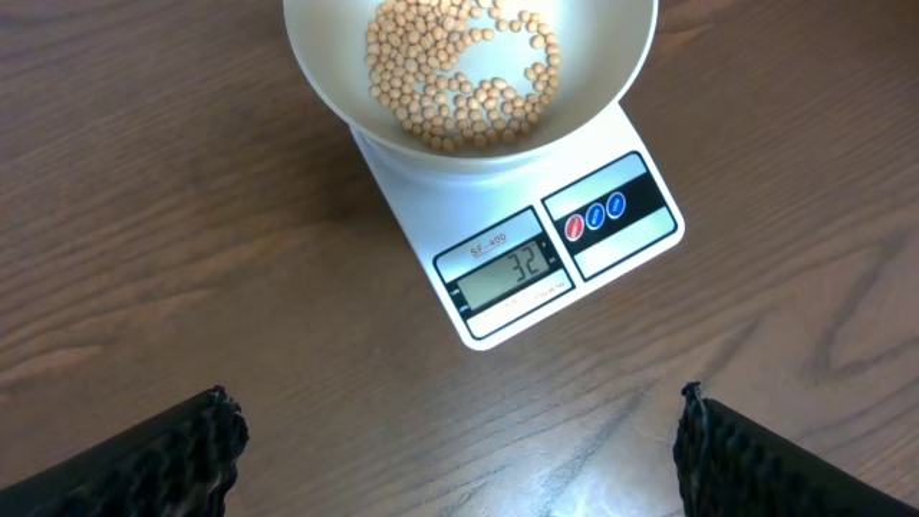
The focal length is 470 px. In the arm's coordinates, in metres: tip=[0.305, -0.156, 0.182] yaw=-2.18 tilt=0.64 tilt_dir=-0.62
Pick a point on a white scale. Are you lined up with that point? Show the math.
White scale: at (524, 236)
Where the gripper would land if lowered vertically: (458, 372)
Gap right in the image: about 0.038 m
Gap up in the image: about 0.079 m
Image right, in the arm's axes = (cos(yaw), sin(yaw)) = (cos(-2.18), sin(-2.18)) = (-0.572, -0.820)
Image up, in the arm's axes = (-sin(yaw), cos(yaw)) = (0.820, -0.572)
Move = gap right * image right + gap up * image up = 0.038 * (-0.572, -0.820) + 0.079 * (0.820, -0.572) = (0.043, -0.076) m
Goal = tip + move = (0.305, -0.156) + (0.043, -0.076) = (0.348, -0.232) m
Length of the move = sqrt(0.043^2 + (-0.076)^2) = 0.087 m
Lined up (within 0.02 m)? 0.087 >= 0.02, so no
